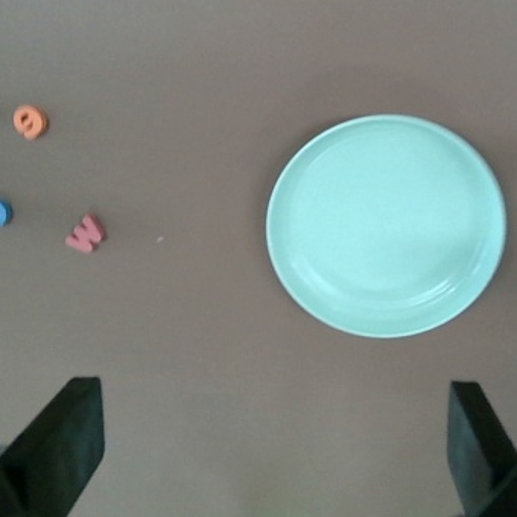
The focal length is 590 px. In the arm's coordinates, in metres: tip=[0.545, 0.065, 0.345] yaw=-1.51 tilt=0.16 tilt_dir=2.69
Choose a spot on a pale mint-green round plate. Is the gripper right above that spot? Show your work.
Pale mint-green round plate: pixel (385, 222)
Where the gripper would land: (335, 148)
Offset right in the picture ≈ 0.043 m
Offset up in the picture ≈ -0.067 m
Picture right, in the arm's axes = (cos(yaw), sin(yaw)) = (cos(-1.51), sin(-1.51)) = (0.061, -0.998)
Picture up, in the arm's axes = (-sin(yaw), cos(yaw)) = (0.998, 0.061)
Move = offset right × picture right + offset up × picture up = 0.043 × (0.061, -0.998) + (-0.067) × (0.998, 0.061) = (-0.064, -0.047) m
Target = tip + move = (0.545, 0.065) + (-0.064, -0.047) = (0.481, 0.018) m
Length of the move = √((-0.064)² + (-0.047)²) = 0.079 m
Lined up (within 0.02 m)? 0.079 ≥ 0.02, so no
